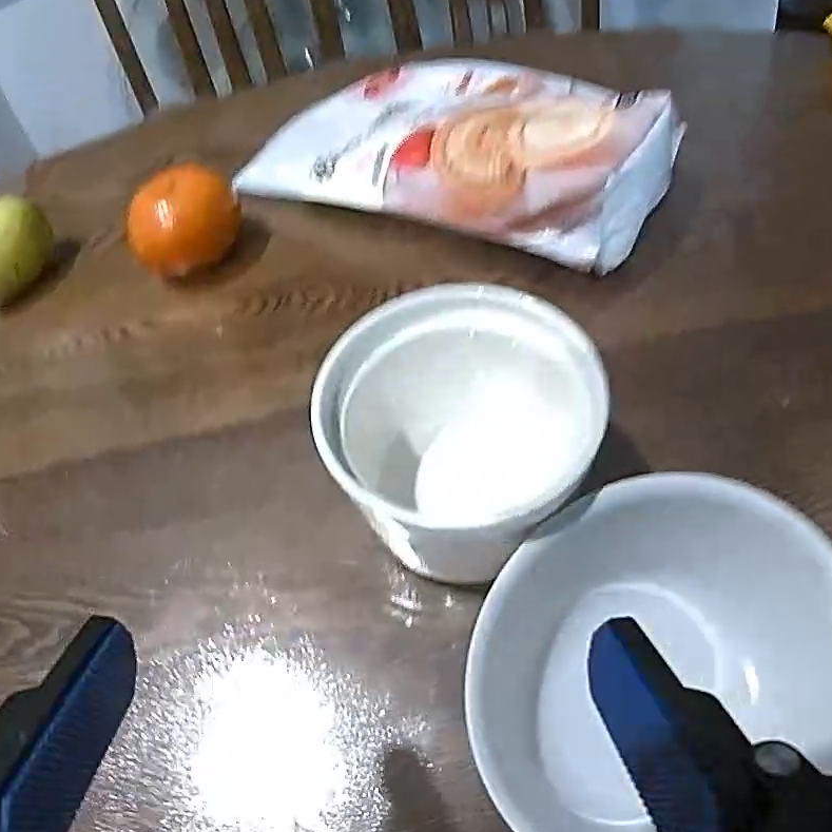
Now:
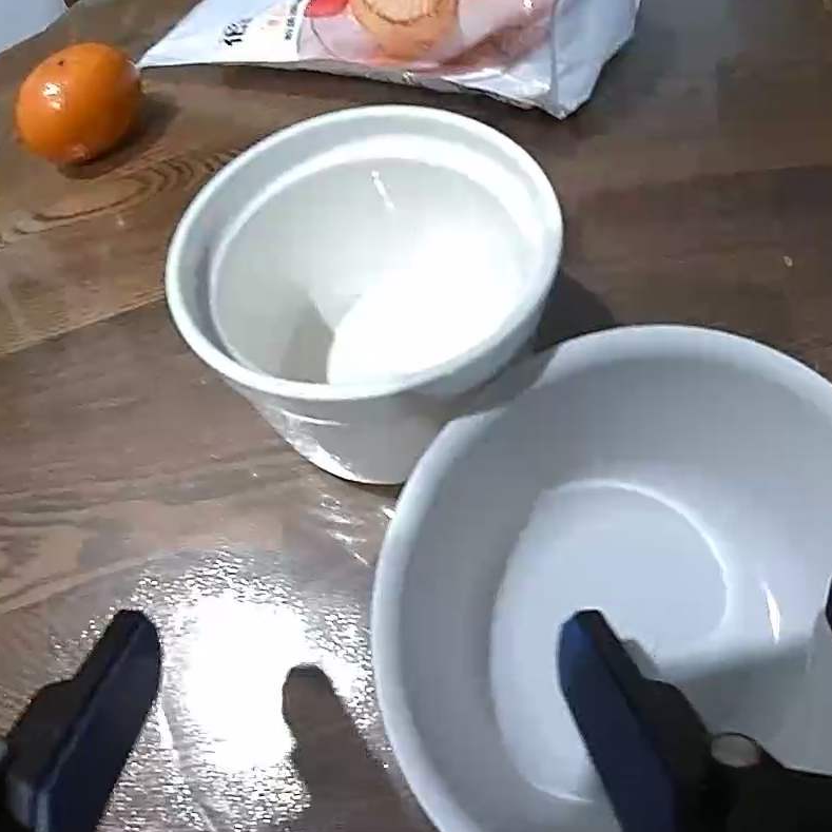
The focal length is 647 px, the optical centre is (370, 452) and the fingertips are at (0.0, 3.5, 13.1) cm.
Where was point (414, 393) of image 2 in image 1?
[496, 526]
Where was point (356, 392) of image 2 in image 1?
[459, 525]
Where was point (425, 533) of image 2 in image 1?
[504, 623]
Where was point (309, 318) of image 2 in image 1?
[402, 446]
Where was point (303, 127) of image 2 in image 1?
[410, 300]
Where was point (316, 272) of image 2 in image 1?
[411, 413]
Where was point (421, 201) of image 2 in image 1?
[497, 364]
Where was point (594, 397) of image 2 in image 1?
[627, 527]
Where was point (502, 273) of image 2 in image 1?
[562, 432]
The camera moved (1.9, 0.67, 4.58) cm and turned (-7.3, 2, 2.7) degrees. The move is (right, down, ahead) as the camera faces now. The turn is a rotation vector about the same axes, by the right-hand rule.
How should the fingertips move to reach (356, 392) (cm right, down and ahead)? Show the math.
Same point in image 1: (459, 525)
Lens distortion: small
With the camera's turn undone = (459, 525) rotated by (7.3, -2, -2.7) degrees = (437, 438)
Disparity in x = 437 − 356 = 81 px
Pixels from centre = 437 − 370 = 67 px
Depth = (focal length × move right − pixels from centre × move ahead) / disparity = (647 × 1.9 − 67 × 4.58) / 81 = (1229.3 − 306.86) / 81 = 922.44 / 81 = 11.4 cm
Right of the camera = (x − centre x) × depth / focal length = (356 − 370) × 11.4 / 647 = -0.2 cm
Down from the camera = (y − centre y) × depth / focal length = (392 − 452) × 11.4 / 647 = -1.1 cm
From the fingertips = (right, down, depth) − fingertips = (-0.2, -1.1, 11.4) − (0.0, 3.5, 13.1) = (-0.2, -4.6, -1.7) cm
Between the fingers? no
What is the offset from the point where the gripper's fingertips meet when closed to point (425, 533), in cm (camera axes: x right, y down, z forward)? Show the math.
Same point in image 1: (504, 623)
Lens distortion: too large to triangulate
Depth by eye ≈ 11.8 cm
Right of the camera = (x − centre x) × depth / focal length = (425 − 370) × 11.8 / 647 = 1.0 cm
Down from the camera = (y − centre y) × depth / focal length = (533 − 452) × 11.8 / 647 = 1.5 cm
From the fingertips = (right, down, depth) − fingertips = (1.0, 1.5, 11.8) − (0.0, 3.5, 13.1) = (1.0, -2.0, -1.3) cm
Between the fingers? no
